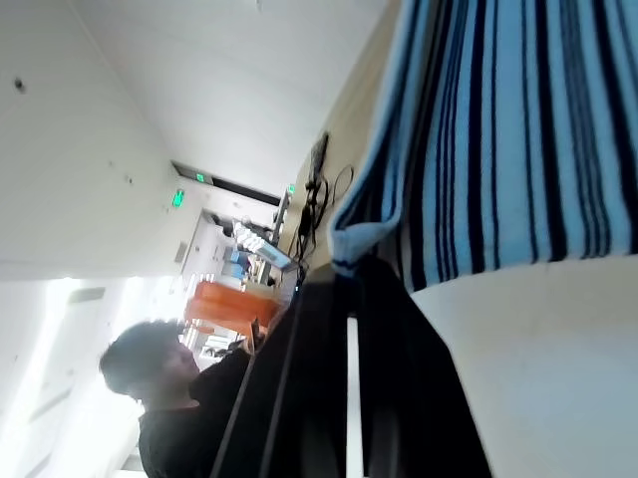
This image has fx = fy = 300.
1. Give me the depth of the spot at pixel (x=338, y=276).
3.1 inches.
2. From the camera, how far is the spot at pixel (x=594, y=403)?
5.1 inches.
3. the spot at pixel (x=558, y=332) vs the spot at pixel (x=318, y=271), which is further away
The spot at pixel (x=558, y=332).
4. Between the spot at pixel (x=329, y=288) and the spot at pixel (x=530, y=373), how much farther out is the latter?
3.4 inches.
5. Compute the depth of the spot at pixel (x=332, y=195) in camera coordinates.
27.8 inches.
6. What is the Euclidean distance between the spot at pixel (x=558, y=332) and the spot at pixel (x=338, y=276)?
5.4 inches.
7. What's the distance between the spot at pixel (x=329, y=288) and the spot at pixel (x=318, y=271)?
0.3 inches.
